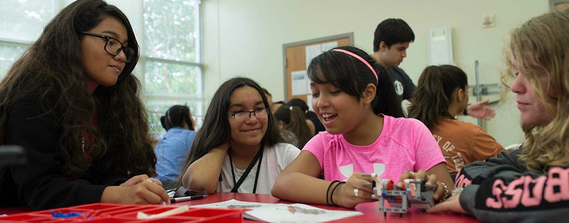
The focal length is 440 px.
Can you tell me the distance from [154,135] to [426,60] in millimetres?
3887

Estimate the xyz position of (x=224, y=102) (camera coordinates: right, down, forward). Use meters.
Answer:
(-0.26, -0.04, 1.90)

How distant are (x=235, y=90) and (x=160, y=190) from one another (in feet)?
2.76

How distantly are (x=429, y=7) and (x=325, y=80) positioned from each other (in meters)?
4.06

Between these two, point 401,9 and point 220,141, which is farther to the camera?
point 401,9

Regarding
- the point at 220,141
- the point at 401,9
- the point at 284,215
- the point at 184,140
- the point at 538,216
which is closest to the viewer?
the point at 538,216

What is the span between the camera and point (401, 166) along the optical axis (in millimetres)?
1361

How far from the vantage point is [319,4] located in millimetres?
5992

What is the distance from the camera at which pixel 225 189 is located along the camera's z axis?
6.13 ft

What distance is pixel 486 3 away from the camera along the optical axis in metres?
4.66

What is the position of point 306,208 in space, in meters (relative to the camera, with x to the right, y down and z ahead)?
(0.05, 0.22, 1.01)

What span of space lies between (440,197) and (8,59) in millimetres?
5892

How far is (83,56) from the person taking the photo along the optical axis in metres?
1.42

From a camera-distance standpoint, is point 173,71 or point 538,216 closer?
point 538,216

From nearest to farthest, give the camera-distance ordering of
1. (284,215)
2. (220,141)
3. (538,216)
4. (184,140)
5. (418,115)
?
(538,216) < (284,215) < (220,141) < (418,115) < (184,140)

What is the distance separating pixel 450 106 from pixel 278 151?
42.0 inches

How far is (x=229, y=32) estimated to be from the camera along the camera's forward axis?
23.2ft

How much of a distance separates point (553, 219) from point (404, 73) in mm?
2609

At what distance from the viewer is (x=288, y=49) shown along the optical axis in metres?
6.33

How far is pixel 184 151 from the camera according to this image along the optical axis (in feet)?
11.7

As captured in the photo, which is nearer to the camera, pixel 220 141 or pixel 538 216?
pixel 538 216

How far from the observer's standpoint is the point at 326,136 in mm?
1542

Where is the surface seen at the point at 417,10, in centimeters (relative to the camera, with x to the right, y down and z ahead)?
(153, -117, 509)
